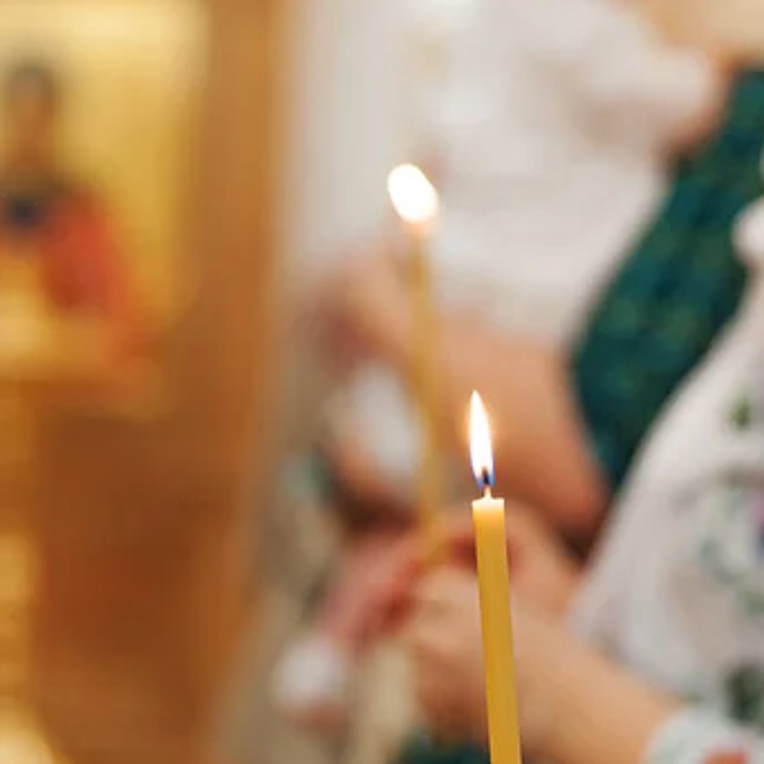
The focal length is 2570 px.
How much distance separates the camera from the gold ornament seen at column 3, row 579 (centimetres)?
409.2 centimetres

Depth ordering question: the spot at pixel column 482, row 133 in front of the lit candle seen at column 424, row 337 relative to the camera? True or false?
false

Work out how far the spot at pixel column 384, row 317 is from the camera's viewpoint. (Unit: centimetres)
219.2 centimetres

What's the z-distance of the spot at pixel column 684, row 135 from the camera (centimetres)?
196.9 centimetres

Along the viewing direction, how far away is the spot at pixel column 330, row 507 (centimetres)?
231.7 centimetres

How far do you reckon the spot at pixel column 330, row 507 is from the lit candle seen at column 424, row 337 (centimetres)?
85.7 centimetres

